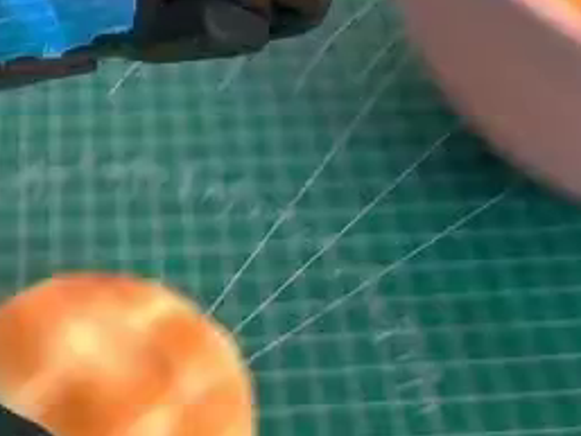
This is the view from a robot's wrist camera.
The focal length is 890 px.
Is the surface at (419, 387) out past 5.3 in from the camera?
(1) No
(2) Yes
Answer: (2) Yes
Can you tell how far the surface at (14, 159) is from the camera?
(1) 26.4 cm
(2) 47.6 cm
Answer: (1) 26.4 cm
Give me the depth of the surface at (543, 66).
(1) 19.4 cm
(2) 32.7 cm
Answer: (1) 19.4 cm
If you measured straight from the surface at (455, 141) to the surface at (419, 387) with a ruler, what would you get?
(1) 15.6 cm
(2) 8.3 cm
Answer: (2) 8.3 cm
